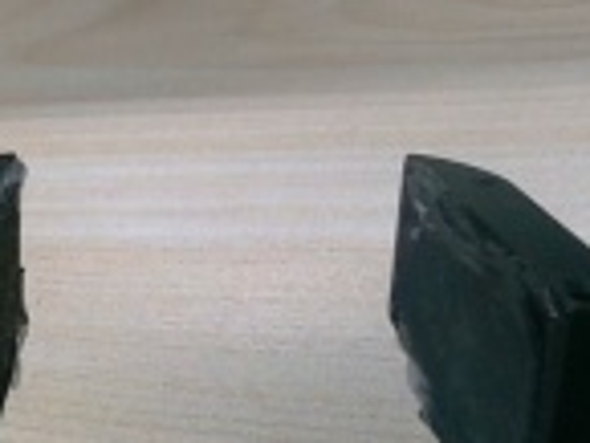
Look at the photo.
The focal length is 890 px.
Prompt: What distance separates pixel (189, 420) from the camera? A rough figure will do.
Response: It's about 14 cm away.

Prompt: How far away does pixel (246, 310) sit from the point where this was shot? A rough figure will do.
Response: Maybe 15 cm.

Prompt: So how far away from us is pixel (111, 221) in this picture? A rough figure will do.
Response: Estimated at 17 cm.

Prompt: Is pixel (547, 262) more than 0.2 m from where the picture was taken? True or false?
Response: False

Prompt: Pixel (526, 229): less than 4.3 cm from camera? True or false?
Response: False

